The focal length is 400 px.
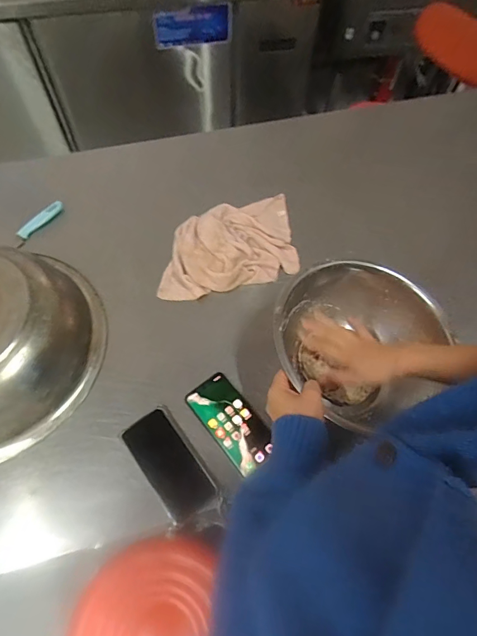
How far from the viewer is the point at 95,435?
1.978ft

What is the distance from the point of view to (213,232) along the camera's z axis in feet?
2.462

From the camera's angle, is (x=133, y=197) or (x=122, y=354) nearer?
(x=122, y=354)

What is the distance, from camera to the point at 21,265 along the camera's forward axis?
62.3cm

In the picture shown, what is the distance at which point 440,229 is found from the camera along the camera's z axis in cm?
163.1

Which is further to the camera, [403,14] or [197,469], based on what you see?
[403,14]

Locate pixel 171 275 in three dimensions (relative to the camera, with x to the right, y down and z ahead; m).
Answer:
(-0.125, -0.080, 0.743)

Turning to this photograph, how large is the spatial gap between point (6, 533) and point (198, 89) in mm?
1821

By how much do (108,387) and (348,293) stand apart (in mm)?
420

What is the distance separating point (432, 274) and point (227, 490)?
154.1cm

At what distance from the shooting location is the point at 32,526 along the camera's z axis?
21.66 inches

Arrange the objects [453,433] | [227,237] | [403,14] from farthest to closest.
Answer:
[403,14] > [227,237] > [453,433]

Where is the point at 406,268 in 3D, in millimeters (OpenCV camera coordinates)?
(735, -217, 1737)

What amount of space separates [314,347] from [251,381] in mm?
124

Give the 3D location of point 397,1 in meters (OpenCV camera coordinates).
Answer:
(0.779, -1.546, 1.937)

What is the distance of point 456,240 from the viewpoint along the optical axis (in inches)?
65.56

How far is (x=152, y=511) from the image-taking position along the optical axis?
1.885 ft

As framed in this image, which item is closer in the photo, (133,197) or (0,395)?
(0,395)

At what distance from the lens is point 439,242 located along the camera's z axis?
5.485ft

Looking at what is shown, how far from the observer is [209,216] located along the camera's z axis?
30.45 inches

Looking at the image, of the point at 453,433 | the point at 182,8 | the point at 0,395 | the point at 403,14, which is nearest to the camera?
the point at 453,433

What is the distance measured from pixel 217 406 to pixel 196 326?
5.90 inches

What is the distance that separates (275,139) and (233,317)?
59.2 centimetres
